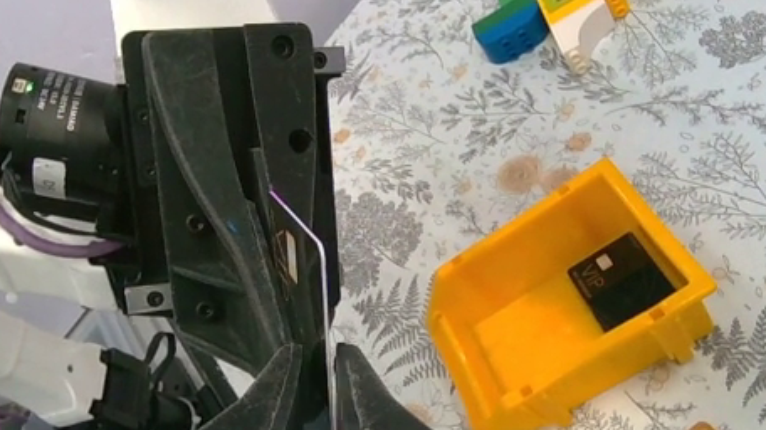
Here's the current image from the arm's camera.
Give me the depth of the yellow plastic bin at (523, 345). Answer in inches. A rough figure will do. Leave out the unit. 20
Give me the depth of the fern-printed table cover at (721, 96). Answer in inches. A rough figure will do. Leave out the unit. 19
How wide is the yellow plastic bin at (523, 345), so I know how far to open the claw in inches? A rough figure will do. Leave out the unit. 7
